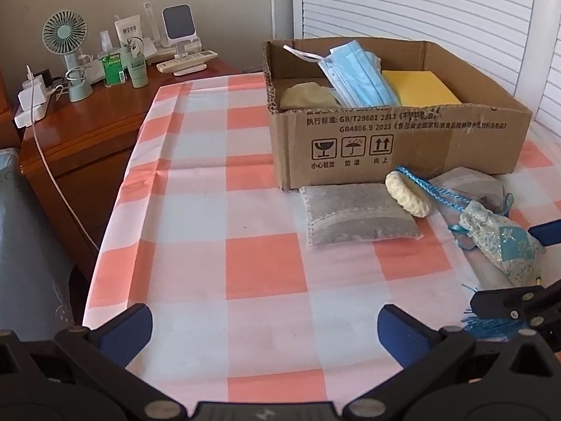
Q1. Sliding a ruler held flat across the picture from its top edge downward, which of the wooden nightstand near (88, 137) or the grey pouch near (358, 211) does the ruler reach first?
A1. the wooden nightstand

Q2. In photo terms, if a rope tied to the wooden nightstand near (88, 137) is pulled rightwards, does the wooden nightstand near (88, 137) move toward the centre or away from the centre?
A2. toward the centre

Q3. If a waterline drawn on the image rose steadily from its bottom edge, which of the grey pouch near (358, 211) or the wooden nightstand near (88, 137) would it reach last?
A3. the wooden nightstand

